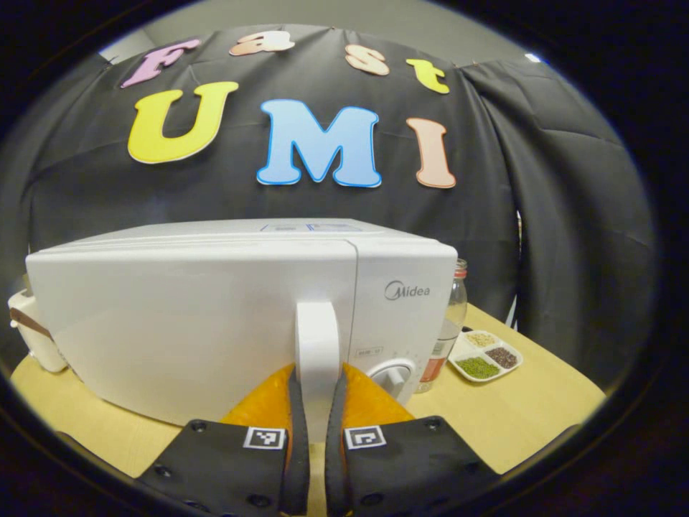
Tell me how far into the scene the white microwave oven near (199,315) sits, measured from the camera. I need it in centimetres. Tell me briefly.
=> The white microwave oven near (199,315) sits 11.8cm from the camera.
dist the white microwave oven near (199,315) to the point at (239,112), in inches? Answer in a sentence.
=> Measured point to point, the white microwave oven near (199,315) and the point at (239,112) are 26.2in apart.
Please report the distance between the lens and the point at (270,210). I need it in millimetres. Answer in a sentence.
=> The z-distance from the camera to the point at (270,210) is 564mm.
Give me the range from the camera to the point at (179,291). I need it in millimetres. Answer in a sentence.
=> Seen from the camera, the point at (179,291) lies at a depth of 112mm.
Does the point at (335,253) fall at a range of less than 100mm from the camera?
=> no
